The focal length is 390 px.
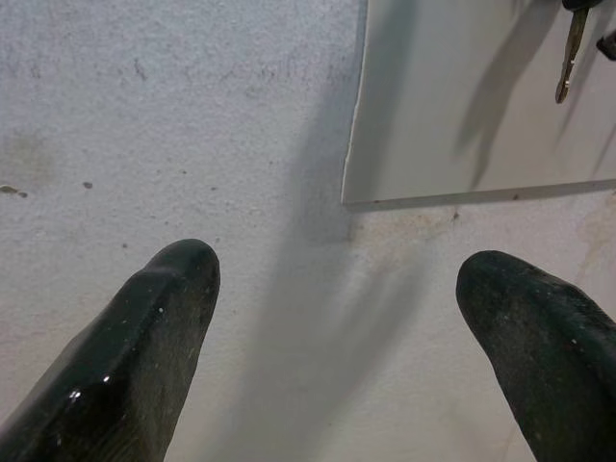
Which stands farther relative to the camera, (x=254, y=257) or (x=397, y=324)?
(x=397, y=324)

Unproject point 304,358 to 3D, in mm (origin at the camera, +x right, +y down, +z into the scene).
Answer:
(-5, 93, 284)

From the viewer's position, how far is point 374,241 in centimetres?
25.6

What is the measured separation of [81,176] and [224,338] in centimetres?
12.7

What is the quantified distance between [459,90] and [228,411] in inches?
10.19

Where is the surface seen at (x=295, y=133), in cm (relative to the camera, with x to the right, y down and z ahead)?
(-0.8, -4.9, 20.1)

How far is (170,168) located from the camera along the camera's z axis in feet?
0.607

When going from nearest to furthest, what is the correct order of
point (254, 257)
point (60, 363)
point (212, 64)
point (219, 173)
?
point (60, 363) → point (212, 64) → point (219, 173) → point (254, 257)

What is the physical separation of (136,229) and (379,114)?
14.0 cm

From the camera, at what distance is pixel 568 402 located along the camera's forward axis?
0.065 meters

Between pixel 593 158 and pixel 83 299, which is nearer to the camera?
pixel 83 299

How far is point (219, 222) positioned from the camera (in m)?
0.208

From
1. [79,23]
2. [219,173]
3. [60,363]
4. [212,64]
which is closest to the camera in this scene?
[60,363]

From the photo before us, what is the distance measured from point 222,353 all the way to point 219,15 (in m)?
0.191

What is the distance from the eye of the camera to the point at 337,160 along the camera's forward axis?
0.713ft

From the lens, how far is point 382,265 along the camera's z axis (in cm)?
26.9

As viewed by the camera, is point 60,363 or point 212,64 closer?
point 60,363

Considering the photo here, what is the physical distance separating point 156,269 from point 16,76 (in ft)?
0.403

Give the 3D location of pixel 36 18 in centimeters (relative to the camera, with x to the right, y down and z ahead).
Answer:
(-10.0, -7.6, 14.2)

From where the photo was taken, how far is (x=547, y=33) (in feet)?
0.746

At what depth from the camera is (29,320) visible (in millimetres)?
192

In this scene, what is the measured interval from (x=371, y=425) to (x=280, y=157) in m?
0.277

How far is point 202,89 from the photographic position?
0.174 meters
